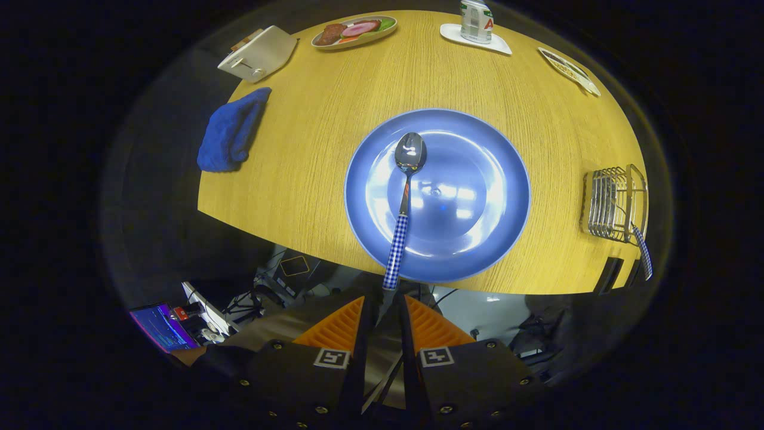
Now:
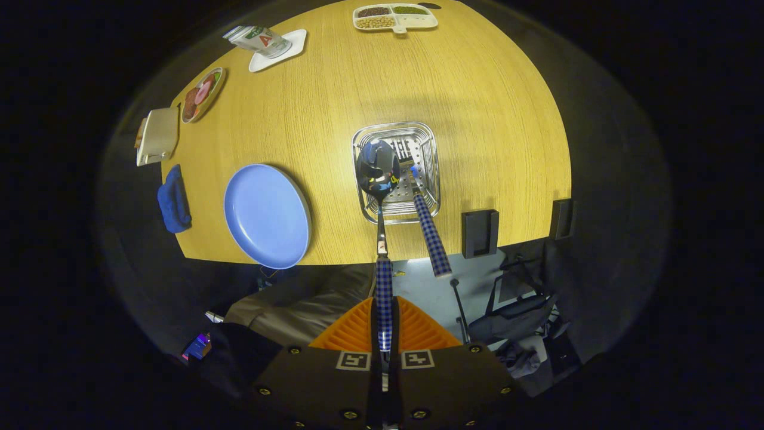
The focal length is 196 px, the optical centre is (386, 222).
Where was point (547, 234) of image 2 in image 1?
[623, 285]
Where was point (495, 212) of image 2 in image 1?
[621, 261]
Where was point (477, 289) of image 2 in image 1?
hidden
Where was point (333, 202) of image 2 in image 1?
[544, 215]
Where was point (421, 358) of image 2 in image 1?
on the gripper
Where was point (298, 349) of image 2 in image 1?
on the gripper
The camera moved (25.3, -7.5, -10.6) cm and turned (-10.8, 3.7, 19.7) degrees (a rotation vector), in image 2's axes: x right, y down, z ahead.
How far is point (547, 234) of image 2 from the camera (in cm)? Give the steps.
Same point in image 1: (623, 285)
Lens distortion: too large to triangulate
Depth ~ 26.6 cm
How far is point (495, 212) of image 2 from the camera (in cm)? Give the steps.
Same point in image 1: (621, 261)
Lens distortion: too large to triangulate
Depth ~ 25.2 cm
